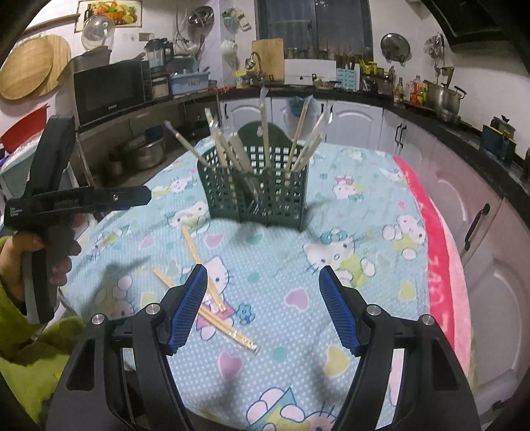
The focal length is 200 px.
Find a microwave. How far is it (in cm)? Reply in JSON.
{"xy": [109, 93], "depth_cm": 58.7}
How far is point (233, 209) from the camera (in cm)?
35.8
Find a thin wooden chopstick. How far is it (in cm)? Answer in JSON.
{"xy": [212, 289], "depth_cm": 24.9}
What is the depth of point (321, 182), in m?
0.46
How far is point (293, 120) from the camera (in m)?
1.37
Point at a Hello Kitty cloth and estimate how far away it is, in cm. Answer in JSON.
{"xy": [374, 225], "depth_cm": 32.9}
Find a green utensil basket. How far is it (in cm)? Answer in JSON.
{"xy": [267, 196], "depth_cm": 31.9}
